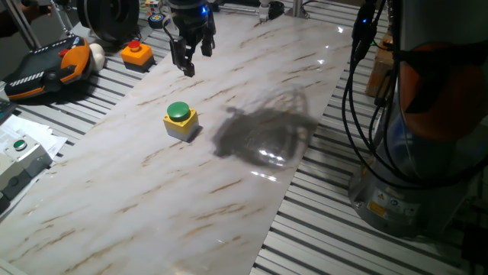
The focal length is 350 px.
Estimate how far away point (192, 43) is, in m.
0.767
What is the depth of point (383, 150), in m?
0.703
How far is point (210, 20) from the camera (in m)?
0.812
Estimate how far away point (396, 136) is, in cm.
68.9
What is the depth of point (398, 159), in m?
0.678
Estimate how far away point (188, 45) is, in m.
0.776
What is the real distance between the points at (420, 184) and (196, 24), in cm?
54.7
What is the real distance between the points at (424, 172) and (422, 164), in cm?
1.5
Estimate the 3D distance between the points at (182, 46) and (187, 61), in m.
0.048
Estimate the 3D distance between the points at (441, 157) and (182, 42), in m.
0.556
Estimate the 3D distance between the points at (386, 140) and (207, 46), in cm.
46.1
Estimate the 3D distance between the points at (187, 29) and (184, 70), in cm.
10.0
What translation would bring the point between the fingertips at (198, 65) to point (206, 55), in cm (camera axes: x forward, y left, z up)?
2.4, -1.6, 3.0
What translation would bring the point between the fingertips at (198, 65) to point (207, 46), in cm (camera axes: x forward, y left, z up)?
0.4, -2.0, 4.5
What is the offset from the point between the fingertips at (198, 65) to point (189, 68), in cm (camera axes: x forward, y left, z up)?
-5.0, 1.4, -1.7
